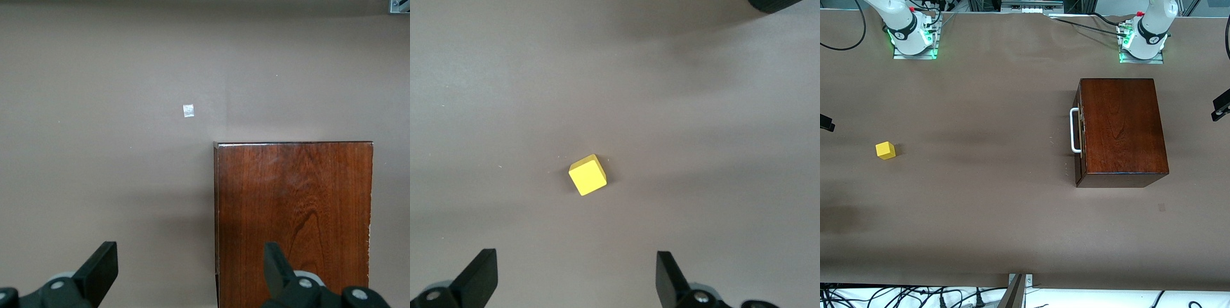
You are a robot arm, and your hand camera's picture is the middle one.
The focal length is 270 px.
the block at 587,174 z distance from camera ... 17.9 inches
